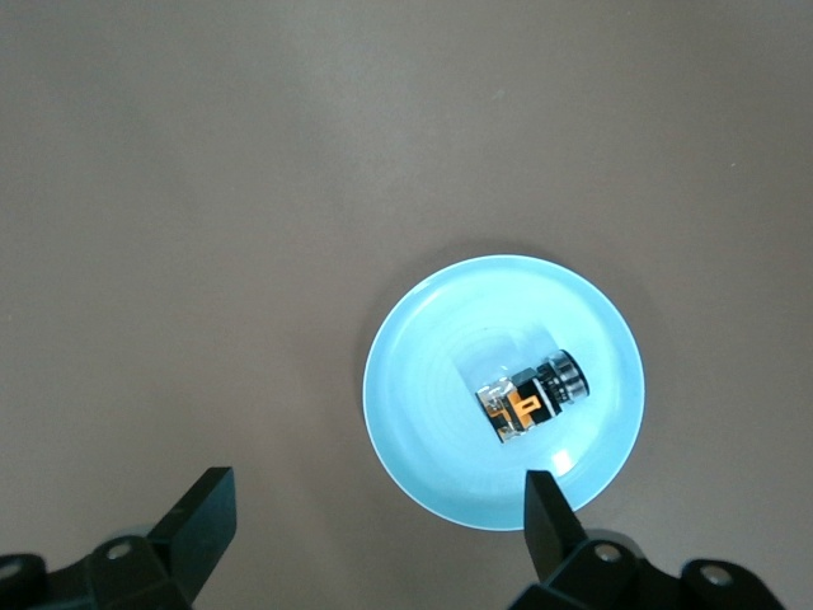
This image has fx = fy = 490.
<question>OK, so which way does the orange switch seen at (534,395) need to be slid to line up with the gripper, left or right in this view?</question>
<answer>Left</answer>
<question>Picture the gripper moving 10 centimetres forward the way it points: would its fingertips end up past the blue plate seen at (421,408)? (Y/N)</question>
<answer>N</answer>
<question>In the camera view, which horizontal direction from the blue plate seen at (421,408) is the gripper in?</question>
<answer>Left</answer>
